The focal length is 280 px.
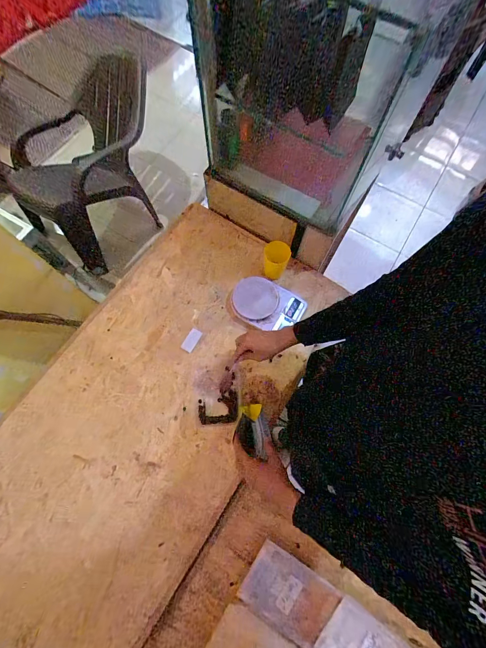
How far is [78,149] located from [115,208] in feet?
2.035

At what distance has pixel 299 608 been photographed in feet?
1.820

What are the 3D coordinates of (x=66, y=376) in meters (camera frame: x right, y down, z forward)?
(-0.461, 0.141, 0.744)

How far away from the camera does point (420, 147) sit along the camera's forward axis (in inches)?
88.96

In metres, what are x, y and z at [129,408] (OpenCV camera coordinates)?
(-0.291, 0.220, 0.721)

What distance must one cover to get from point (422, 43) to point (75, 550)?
51.50 inches

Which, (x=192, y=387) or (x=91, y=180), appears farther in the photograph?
(x=91, y=180)

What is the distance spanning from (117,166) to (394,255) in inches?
64.45

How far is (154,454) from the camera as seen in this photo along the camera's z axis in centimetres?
68.4

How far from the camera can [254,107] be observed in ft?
2.079

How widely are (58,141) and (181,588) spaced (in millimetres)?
2262

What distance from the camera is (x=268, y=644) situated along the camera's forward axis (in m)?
0.539

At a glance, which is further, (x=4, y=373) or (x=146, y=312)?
(x=4, y=373)

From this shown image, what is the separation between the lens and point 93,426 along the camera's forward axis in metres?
0.709

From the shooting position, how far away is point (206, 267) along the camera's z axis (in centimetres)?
84.6

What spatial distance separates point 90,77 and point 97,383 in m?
1.592

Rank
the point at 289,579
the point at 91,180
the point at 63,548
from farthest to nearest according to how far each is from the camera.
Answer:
the point at 91,180, the point at 63,548, the point at 289,579

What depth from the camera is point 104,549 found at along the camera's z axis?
628 mm

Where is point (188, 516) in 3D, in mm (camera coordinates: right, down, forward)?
(-125, 448, 642)

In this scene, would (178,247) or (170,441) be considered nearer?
(170,441)

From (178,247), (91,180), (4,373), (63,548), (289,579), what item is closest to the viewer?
(289,579)

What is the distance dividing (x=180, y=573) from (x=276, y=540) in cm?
22.4

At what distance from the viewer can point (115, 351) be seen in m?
0.766
